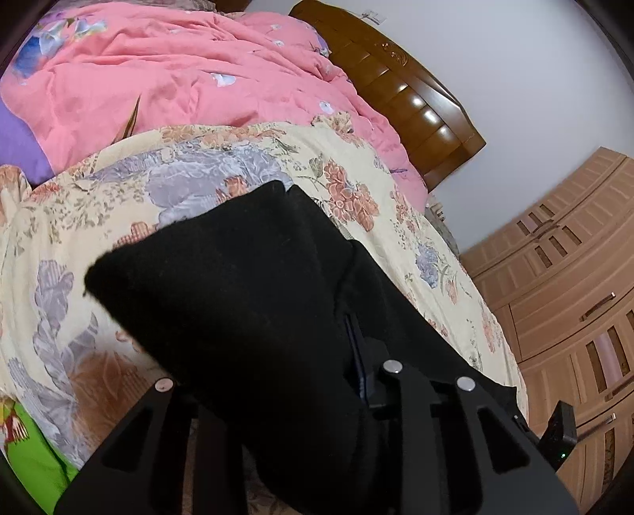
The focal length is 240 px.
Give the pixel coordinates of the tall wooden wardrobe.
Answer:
(562, 277)

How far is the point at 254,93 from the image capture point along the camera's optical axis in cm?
38.7

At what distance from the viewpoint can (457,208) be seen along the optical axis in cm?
163.4

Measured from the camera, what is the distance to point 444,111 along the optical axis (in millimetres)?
1243

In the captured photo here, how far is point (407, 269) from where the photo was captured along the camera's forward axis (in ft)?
1.022

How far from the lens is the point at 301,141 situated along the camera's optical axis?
0.283 meters

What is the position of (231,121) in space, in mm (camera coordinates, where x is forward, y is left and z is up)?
(309, 127, 210)

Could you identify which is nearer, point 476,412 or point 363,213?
point 476,412

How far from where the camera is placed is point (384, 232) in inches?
12.99

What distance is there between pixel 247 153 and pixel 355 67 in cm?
163.1

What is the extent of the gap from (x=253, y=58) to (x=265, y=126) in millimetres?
529

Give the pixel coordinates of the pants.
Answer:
(246, 300)

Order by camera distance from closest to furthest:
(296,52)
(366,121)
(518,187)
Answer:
1. (296,52)
2. (366,121)
3. (518,187)

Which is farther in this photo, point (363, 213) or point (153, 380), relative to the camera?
point (363, 213)

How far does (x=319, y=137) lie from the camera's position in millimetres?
319

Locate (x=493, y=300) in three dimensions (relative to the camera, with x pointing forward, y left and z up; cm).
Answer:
(113.1, -101.9, -22.5)

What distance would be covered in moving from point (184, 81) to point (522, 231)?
1.926 meters

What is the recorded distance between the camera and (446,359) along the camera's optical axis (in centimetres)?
20.4

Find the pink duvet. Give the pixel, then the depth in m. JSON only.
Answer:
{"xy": [178, 75], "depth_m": 0.248}

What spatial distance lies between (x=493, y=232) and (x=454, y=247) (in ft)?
1.434
